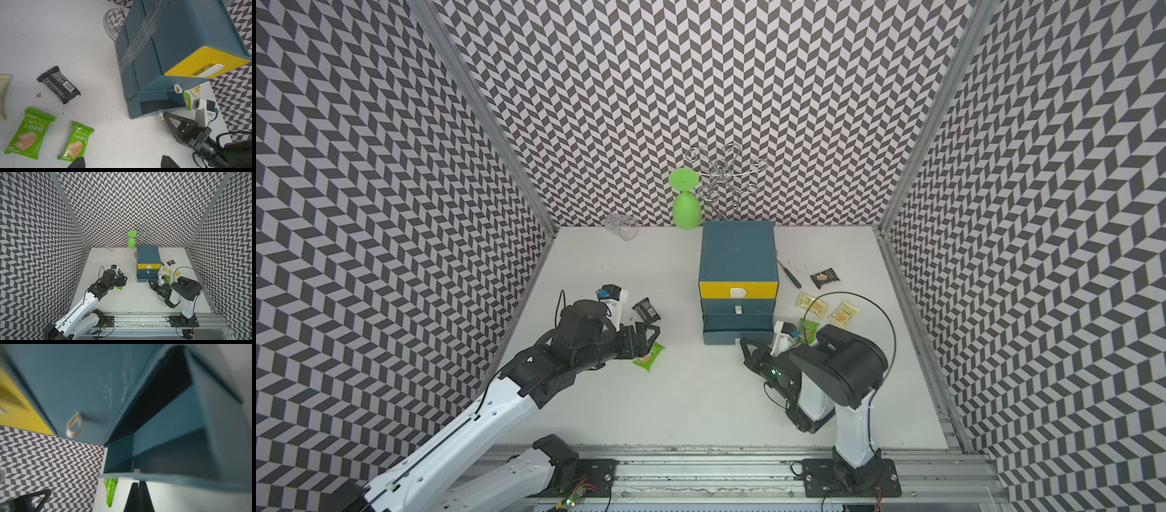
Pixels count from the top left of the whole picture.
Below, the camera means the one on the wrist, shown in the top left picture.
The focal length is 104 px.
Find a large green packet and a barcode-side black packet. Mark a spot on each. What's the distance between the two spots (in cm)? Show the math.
Large green packet: pixel (29, 133), depth ≈ 20.3 cm
Barcode-side black packet: pixel (58, 84), depth ≈ 25.1 cm
Difference in the image plane ≈ 10.0 cm
Depth difference = 25.1 - 20.3 = 4.8 cm
Straight-line distance = √(difference in the image plane² + depth difference²) = √(10.0² + 4.8²) = 11.1 cm
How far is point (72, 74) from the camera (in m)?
0.288
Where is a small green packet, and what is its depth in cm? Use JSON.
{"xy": [76, 141], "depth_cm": 23.2}
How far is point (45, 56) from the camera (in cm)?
27.3
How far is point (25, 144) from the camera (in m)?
0.197
